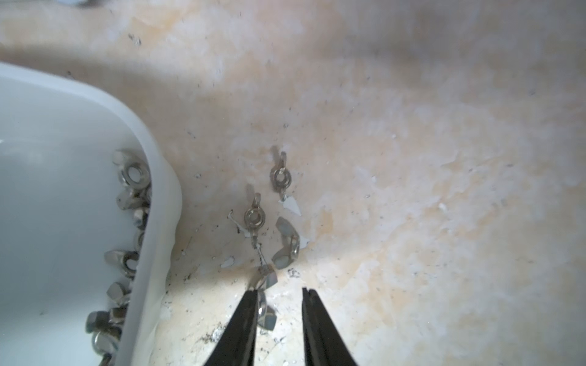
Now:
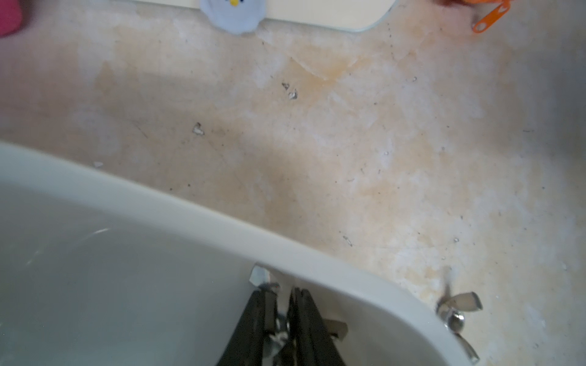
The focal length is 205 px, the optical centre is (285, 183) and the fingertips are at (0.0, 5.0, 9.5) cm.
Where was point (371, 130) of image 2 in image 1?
[204, 56]
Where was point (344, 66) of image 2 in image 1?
[177, 16]
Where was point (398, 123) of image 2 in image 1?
[227, 48]
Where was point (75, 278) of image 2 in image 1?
out of view
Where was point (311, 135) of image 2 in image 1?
[155, 67]
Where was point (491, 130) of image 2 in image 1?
[313, 41]
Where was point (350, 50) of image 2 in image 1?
[181, 4]
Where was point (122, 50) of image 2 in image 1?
[9, 33]
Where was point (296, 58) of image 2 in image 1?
[138, 17]
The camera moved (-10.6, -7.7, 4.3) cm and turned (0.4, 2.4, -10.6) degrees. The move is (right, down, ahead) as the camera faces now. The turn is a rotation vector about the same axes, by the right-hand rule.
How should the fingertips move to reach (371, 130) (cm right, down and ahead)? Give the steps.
Match in image 1: (204, 56)
Lens distortion: small
Without the rotation = (204, 56) rotated by (-0.4, -2.4, 10.6) degrees = (219, 42)
Parallax in x = 219 − 371 = -152 px
Pixels from centre = 219 − 285 = -66 px
Depth = (focal length × move right − pixels from centre × move ahead) ÷ parallax = (205 × (-10.6) − (-66) × 4.3) ÷ (-152) = (-2173 − (-283.8)) ÷ (-152) = -1889.2 ÷ (-152) = 12.4 cm
Right of the camera ≈ 5.2 cm
Down from the camera ≈ -3.0 cm
From the fingertips = (right, down, depth) − fingertips = (5.2, -3.0, 12.4) − (0.0, 5.0, 9.5) = (5.2, -8.0, 2.9) cm
Between the fingers? no
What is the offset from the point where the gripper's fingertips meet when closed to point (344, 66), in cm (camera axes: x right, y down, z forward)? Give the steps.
Match in image 1: (177, 16)
Lens distortion: small
Without the rotation = (177, 16) rotated by (-0.4, -2.4, 10.6) degrees = (200, -3)
Parallax in x = 200 − 344 = -144 px
Pixels from centre = 200 − 285 = -85 px
Depth = (focal length × move right − pixels from centre × move ahead) ÷ parallax = (205 × (-10.6) − (-85) × 4.3) ÷ (-144) = (-2173 − (-365.5)) ÷ (-144) = -1807.5 ÷ (-144) = 12.6 cm
Right of the camera ≈ 3.6 cm
Down from the camera ≈ -6.8 cm
From the fingertips = (right, down, depth) − fingertips = (3.6, -6.8, 12.6) − (0.0, 5.0, 9.5) = (3.6, -11.8, 3.1) cm
Between the fingers? no
